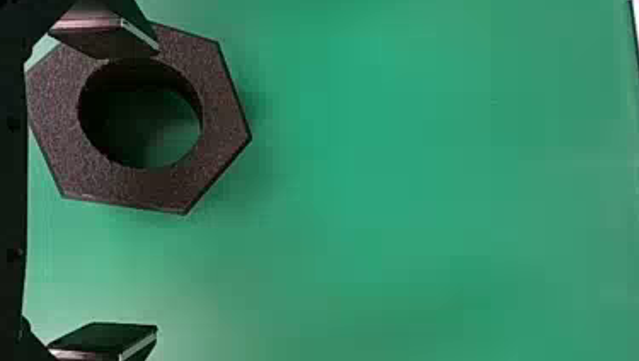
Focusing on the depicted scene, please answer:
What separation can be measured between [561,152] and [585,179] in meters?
0.040

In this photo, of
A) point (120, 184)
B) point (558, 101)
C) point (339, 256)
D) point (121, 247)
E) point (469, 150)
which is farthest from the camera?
point (558, 101)

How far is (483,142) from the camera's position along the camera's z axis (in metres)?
0.292

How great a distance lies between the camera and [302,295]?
0.243 meters

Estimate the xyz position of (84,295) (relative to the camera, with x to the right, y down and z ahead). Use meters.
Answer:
(-0.129, 0.063, 0.205)

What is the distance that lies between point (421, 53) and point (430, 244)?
0.144 m

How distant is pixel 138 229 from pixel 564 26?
382mm

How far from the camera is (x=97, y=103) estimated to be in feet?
0.671

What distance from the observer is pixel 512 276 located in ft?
0.988

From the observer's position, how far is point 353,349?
0.831 ft

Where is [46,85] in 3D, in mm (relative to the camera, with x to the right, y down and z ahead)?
(-112, -39, 156)

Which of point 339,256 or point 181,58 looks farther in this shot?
point 339,256

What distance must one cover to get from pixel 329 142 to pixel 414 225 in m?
0.090

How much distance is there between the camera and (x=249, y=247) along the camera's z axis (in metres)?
0.232

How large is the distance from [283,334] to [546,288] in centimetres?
23.7

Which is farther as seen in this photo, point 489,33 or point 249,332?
point 489,33

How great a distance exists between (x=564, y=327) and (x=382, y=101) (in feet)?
0.881

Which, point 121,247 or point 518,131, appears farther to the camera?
point 518,131

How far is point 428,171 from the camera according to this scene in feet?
0.903

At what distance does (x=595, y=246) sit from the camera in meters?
0.334

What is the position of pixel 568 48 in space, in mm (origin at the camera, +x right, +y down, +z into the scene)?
(226, -120, 325)

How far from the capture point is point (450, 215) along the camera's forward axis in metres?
0.281

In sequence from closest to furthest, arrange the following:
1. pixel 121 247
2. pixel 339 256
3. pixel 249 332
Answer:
pixel 121 247
pixel 249 332
pixel 339 256
